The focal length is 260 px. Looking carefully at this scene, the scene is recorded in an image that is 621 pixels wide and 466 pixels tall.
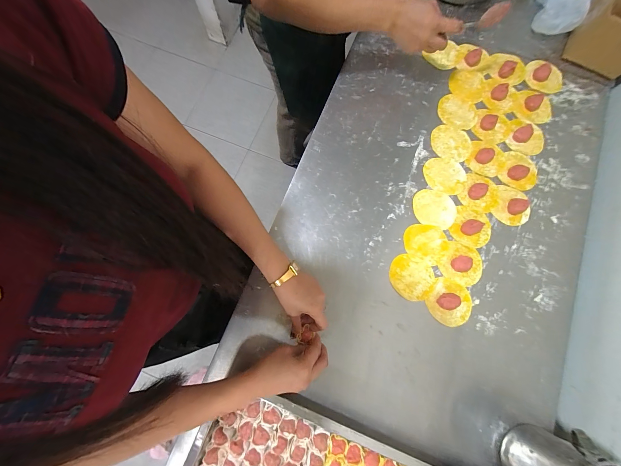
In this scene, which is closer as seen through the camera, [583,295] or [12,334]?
[12,334]

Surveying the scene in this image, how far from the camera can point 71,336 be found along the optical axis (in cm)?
16.4

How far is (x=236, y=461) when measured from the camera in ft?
1.339

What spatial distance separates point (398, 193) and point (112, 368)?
20.22 inches

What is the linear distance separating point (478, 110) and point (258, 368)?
68.3cm

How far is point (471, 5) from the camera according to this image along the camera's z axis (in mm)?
636

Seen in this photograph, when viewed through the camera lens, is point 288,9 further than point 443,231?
No

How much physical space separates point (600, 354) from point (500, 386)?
0.596ft

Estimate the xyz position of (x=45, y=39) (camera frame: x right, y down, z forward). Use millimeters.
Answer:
(-159, -115, 156)

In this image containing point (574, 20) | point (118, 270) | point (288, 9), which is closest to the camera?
point (118, 270)

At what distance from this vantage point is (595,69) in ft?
1.932

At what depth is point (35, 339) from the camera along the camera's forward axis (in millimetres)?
151

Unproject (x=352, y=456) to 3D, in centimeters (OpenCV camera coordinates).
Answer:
(6.7, 35.5, 41.5)

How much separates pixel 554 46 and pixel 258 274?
0.859 meters

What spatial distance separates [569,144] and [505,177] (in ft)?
0.562

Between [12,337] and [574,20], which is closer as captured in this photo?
[12,337]

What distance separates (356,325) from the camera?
49.2 centimetres

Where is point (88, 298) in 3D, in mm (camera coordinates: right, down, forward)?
(-145, 43, 170)

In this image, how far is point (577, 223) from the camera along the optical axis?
21.15 inches

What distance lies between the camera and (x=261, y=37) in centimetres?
63.7

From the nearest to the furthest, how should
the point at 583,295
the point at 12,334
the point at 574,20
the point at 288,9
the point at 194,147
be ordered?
the point at 12,334 → the point at 194,147 → the point at 288,9 → the point at 583,295 → the point at 574,20

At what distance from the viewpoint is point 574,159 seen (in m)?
0.564

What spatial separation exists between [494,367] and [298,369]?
0.369m
